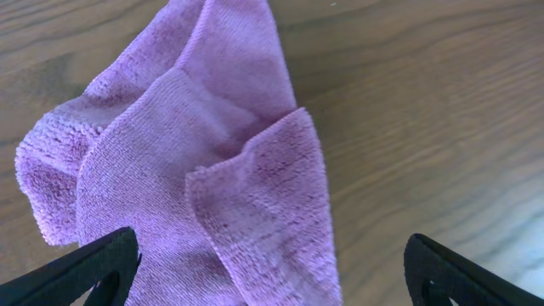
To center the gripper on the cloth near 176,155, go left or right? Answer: left
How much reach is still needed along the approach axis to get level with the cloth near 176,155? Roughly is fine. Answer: approximately 7 centimetres
